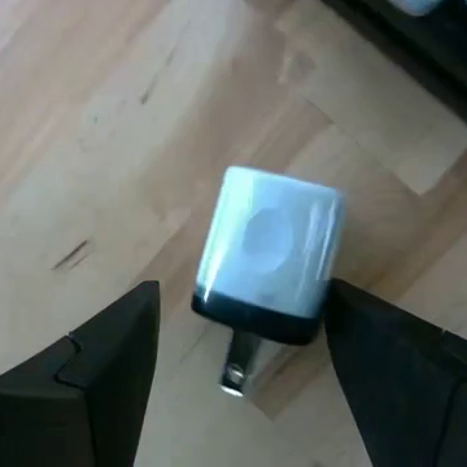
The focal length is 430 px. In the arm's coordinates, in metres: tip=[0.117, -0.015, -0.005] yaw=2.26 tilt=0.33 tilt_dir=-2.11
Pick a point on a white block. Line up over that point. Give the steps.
White block: at (269, 260)
Where the gripper would land: (250, 302)
Offset right in the image ≈ 0.004 m
Offset up in the image ≈ 0.013 m
Image right, in the arm's axes = (cos(yaw), sin(yaw)) = (cos(2.26), sin(2.26)) = (-0.636, 0.772)
Image up, in the arm's axes = (-sin(yaw), cos(yaw)) = (-0.772, -0.636)
Move = offset right * image right + offset up * image up = 0.004 * (-0.636, 0.772) + 0.013 * (-0.772, -0.636) = (-0.013, -0.005) m
Target = tip + move = (0.117, -0.015) + (-0.013, -0.005) = (0.104, -0.020) m
Distance to move = sqrt((-0.013)^2 + (-0.005)^2) = 0.014 m
Lined up already (within 0.02 m)? 0.014 < 0.02, so yes
